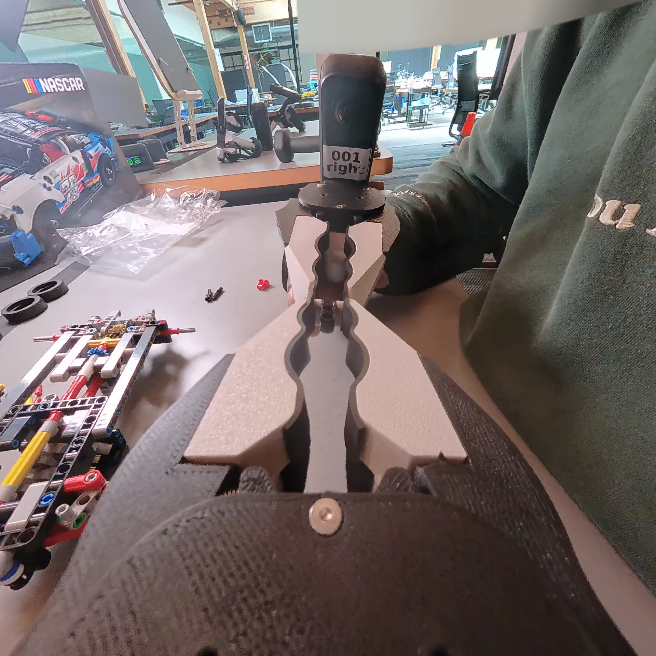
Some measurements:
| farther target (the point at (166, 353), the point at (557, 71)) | The point at (166, 353). |
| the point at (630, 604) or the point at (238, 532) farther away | The point at (630, 604). |
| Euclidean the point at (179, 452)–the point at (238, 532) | 26 mm. |
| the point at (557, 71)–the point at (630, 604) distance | 332 mm. |
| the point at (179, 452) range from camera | 64 mm. |
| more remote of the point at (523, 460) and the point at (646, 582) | The point at (646, 582). |
